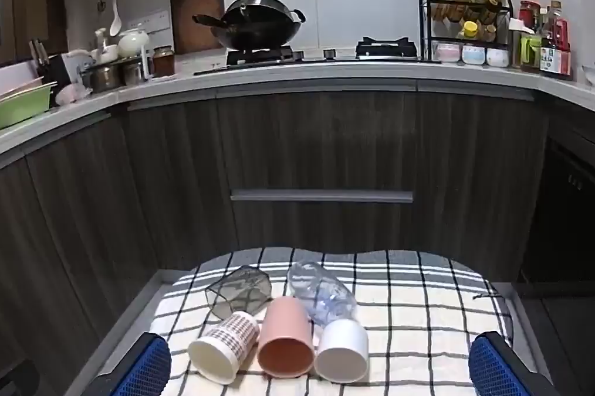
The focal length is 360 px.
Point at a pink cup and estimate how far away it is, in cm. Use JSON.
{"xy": [286, 346], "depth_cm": 46.2}
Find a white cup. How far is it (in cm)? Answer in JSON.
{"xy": [344, 343], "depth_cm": 42.2}
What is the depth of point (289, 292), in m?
0.63
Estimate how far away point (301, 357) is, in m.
0.46
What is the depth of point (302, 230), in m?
1.21
